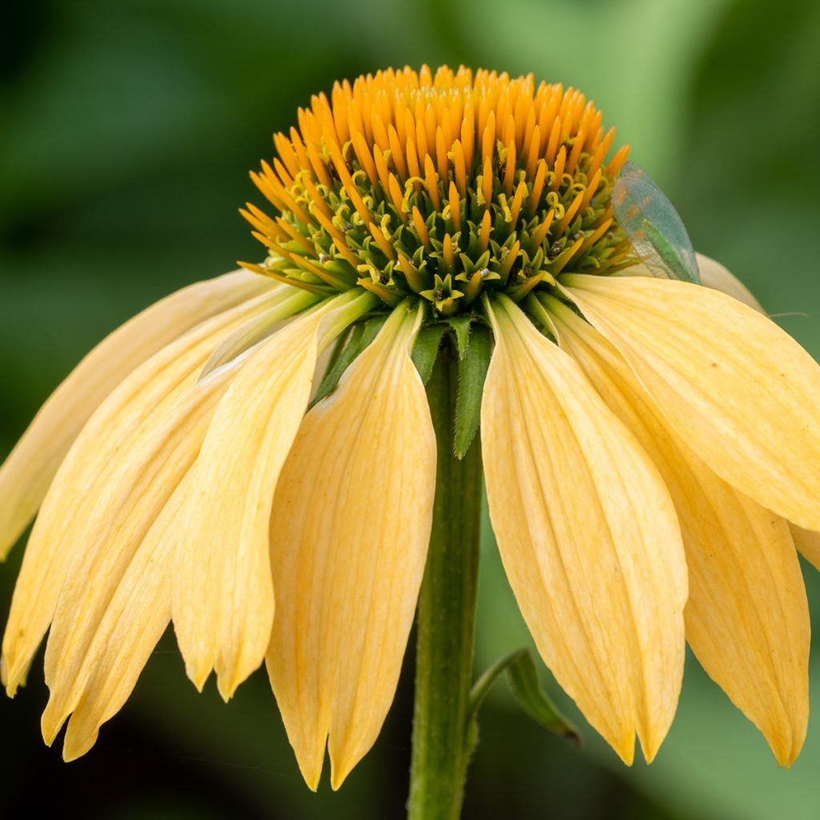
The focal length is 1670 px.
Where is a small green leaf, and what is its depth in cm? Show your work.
Pixel: (472, 386)
Opposite edges: (459, 456), (482, 326)
Span in pixels = sqrt((482 - 459)**2 + (456 - 326)**2) = 132 px
Real span ~ 1.1 cm
Depth = focal length * real span / span in pixels = 1670 * 1.1 / 132 = 13.9 cm
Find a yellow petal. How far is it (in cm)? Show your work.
Pixel: (351, 553)
Opposite edges: (315, 786), (401, 307)
Span in pixels = sqrt((401 - 315)**2 + (786 - 307)**2) = 487 px
Real span ~ 3.6 cm
Depth = focal length * real span / span in pixels = 1670 * 3.6 / 487 = 12.3 cm
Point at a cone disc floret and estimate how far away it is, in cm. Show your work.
Pixel: (440, 189)
Opposite edges: (243, 211), (617, 172)
Span in pixels = sqrt((617 - 243)**2 + (211 - 172)**2) = 376 px
Real span ~ 3.4 cm
Depth = focal length * real span / span in pixels = 1670 * 3.4 / 376 = 15.1 cm
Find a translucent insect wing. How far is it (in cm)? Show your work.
Pixel: (653, 226)
Opposite edges: (621, 169), (687, 281)
Span in pixels = sqrt((687 - 621)**2 + (281 - 169)**2) = 130 px
Real span ~ 1.1 cm
Depth = focal length * real span / span in pixels = 1670 * 1.1 / 130 = 14.1 cm
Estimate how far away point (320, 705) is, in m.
0.121
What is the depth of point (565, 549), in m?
0.123
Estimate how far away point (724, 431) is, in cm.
12.7
